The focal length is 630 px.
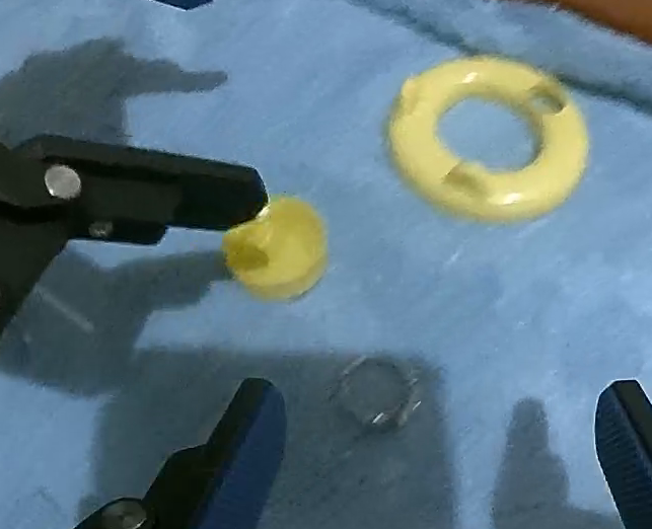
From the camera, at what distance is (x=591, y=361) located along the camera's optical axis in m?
0.162

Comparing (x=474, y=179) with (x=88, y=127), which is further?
(x=88, y=127)

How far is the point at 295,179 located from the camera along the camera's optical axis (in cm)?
20.9

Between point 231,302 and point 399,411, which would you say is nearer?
point 399,411

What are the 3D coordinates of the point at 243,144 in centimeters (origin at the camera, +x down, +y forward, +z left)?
(-4.2, 22.0, 3.0)

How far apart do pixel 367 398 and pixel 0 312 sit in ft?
0.345

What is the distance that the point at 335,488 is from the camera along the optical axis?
15.7cm

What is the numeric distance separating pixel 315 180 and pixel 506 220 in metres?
0.064

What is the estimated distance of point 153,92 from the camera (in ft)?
0.794

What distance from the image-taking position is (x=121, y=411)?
175 millimetres

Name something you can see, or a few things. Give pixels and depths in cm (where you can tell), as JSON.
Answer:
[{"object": "small yellow cap", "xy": [280, 247], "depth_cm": 18.1}, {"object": "brown cardboard box", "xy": [645, 7], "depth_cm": 18.2}, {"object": "yellow ring", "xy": [488, 139]}, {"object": "small metal clamp ring", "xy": [378, 392]}]

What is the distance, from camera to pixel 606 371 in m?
0.160

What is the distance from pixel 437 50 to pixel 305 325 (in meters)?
0.124

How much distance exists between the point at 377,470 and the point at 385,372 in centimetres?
2.8

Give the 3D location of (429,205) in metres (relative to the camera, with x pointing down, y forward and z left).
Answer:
(-0.019, 0.196, -0.033)

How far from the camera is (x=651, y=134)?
0.199 metres

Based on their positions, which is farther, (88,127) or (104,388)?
(88,127)

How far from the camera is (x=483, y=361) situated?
6.61 inches
